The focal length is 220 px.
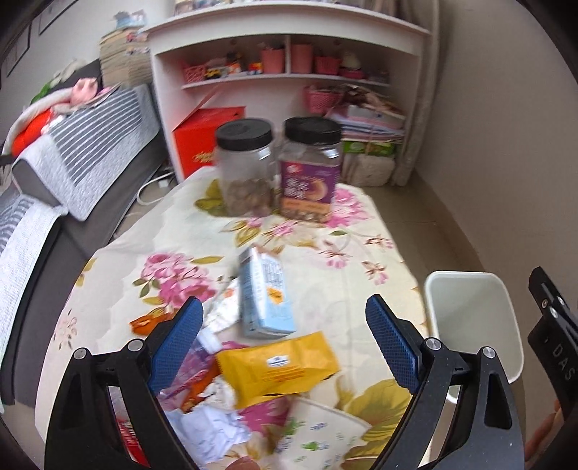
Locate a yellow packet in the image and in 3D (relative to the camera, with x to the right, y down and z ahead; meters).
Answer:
(278, 365), at (-0.007, 0.136, 0.212)

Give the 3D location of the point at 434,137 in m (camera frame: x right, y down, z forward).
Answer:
(0.640, -0.437, 0.725)

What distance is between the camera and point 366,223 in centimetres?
39.3

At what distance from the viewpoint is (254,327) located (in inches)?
8.66

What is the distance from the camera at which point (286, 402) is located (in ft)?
0.655

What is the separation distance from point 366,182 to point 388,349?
0.915 meters

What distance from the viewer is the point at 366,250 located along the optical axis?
34.6cm

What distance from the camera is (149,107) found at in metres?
0.789

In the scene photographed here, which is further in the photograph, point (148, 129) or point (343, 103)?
point (148, 129)

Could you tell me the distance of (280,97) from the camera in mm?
1005

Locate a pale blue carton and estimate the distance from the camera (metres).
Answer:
[263, 296], 0.244 metres

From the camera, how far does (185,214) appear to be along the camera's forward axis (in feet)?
1.362

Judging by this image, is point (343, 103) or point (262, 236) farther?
point (343, 103)

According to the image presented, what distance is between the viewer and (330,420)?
14.8 cm

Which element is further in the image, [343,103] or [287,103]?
[287,103]

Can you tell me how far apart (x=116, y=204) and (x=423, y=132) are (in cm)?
127.5

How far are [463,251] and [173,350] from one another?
882 mm

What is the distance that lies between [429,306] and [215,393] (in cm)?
30.4

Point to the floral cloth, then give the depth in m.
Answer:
(173, 231), 0.391 m

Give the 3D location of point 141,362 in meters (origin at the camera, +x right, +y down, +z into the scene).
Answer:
(-0.052, 0.045, 0.059)
